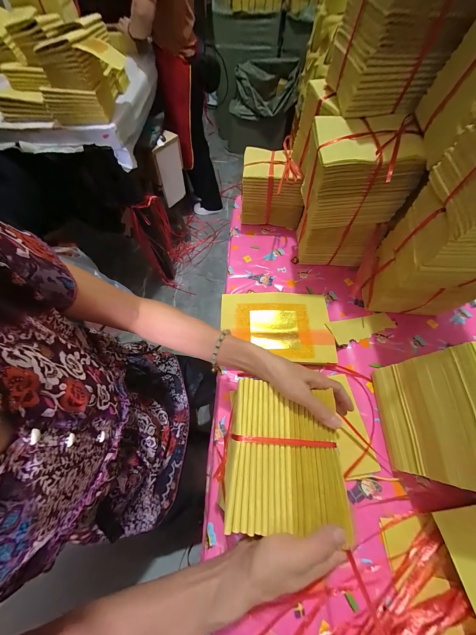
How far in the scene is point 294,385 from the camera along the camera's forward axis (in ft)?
0.919

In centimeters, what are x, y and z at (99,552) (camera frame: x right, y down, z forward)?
(-33.4, 56.9, 51.8)

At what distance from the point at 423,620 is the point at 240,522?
29.5cm

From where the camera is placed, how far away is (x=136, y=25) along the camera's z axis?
3.013ft

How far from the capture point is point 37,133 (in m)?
0.724

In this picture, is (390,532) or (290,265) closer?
(390,532)

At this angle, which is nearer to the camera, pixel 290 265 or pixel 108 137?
pixel 290 265

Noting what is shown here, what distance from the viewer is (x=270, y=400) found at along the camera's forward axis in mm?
288

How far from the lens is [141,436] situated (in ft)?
1.375

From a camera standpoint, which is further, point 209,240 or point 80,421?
point 209,240

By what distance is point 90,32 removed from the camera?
654 millimetres

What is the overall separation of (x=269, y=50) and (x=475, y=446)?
236.7 cm

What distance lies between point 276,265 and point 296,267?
5.0 cm

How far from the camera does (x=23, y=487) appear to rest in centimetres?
18.5

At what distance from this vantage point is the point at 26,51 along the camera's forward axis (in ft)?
2.139

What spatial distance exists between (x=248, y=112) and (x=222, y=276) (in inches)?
60.48

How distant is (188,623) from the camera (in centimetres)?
20.1

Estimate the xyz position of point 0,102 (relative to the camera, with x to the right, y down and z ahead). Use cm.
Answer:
(-76.2, -68.8, 68.7)

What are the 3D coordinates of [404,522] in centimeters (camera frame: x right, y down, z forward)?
(25.1, 31.0, 32.4)

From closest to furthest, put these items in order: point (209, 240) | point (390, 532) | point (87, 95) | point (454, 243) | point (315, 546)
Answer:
point (315, 546)
point (454, 243)
point (390, 532)
point (87, 95)
point (209, 240)

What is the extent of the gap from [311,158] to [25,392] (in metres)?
0.589

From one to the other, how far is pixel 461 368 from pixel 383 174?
29.8 cm

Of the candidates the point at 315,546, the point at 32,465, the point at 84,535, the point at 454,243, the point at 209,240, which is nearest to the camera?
the point at 32,465
